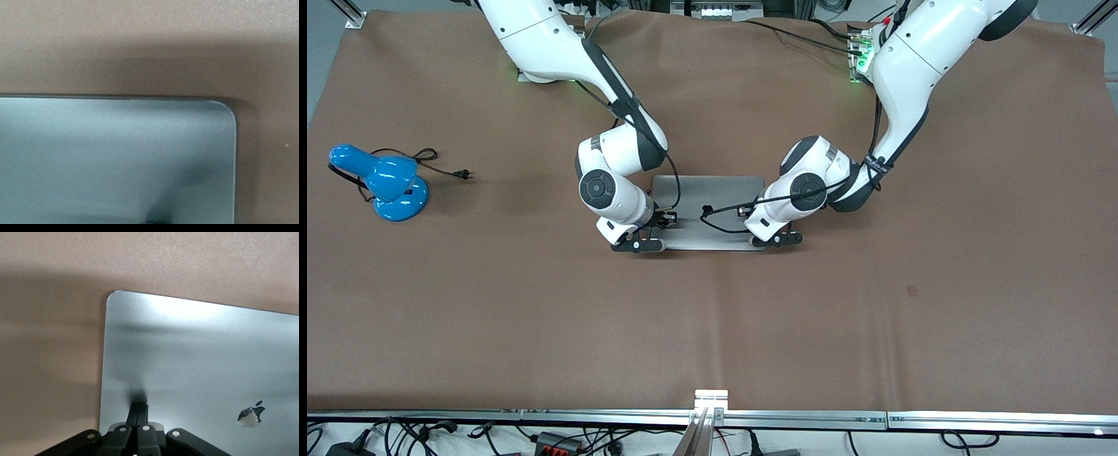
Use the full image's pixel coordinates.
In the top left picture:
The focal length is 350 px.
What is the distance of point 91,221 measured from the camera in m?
0.168

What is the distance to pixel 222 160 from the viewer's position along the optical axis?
0.142 meters

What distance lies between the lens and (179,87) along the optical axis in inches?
5.83

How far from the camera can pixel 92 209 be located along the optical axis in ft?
0.544

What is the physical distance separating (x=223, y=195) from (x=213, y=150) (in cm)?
2.1

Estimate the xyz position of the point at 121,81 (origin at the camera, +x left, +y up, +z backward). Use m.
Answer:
(0.012, 0.013, -0.154)

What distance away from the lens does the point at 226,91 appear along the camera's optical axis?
0.143m

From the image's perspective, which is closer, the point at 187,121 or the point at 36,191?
the point at 187,121

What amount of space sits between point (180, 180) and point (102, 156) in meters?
0.037

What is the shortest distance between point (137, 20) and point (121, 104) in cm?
3.6

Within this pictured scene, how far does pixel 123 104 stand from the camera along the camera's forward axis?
0.488 feet

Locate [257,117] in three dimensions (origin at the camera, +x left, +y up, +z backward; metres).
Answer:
(-0.045, -0.002, -0.142)

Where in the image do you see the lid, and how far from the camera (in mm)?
(69, 164), 164 mm

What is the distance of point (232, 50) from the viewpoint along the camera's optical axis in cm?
13.8

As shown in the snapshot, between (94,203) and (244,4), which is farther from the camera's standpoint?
(94,203)

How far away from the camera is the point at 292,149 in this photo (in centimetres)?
14.0

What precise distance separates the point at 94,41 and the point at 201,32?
0.046 m
